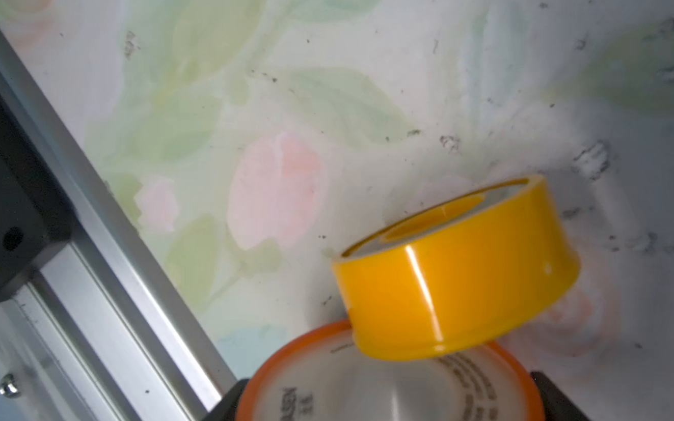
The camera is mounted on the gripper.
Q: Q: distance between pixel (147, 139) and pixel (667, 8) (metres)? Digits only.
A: 0.170
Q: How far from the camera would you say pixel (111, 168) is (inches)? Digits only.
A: 5.6
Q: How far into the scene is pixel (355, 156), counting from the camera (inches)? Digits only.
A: 4.5
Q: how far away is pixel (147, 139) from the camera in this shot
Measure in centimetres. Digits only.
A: 13.6
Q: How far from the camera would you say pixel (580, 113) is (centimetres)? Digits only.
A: 9.2
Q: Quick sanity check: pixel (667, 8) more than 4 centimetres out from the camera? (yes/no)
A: Yes.
